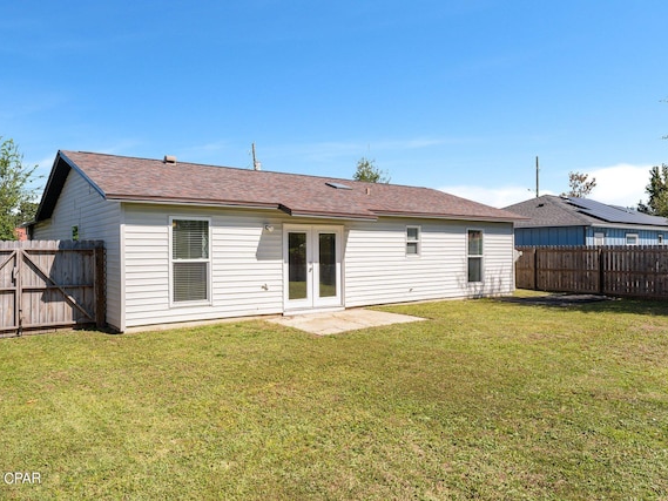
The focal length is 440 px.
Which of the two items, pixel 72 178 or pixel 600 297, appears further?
pixel 600 297

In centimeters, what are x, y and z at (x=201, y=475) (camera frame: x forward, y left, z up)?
(301, 91, -155)

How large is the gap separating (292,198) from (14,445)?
789 cm

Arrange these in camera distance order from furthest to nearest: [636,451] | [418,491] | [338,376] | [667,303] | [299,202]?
1. [667,303]
2. [299,202]
3. [338,376]
4. [636,451]
5. [418,491]

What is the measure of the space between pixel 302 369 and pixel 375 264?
6350mm

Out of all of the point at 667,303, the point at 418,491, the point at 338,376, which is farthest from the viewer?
the point at 667,303

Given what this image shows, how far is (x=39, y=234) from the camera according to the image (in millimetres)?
15472

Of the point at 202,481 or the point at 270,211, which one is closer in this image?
the point at 202,481

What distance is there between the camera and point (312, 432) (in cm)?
372

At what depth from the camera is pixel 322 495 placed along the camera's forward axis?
8.98 ft

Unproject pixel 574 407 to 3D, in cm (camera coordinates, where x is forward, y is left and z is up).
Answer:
(421, -231, -151)

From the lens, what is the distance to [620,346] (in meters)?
6.93

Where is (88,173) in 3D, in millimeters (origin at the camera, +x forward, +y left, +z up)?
(9018, 5071, 1601)

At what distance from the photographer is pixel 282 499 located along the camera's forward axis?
2.70 metres

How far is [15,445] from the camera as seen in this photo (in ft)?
11.5

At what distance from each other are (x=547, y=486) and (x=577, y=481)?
0.73ft

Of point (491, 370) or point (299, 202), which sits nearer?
point (491, 370)

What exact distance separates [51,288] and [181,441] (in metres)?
6.64

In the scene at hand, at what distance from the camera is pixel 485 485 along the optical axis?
2.84 m

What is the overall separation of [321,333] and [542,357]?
146 inches

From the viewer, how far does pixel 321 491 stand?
9.16 feet

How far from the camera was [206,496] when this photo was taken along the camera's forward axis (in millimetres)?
2731

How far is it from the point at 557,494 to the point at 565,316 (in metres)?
8.42
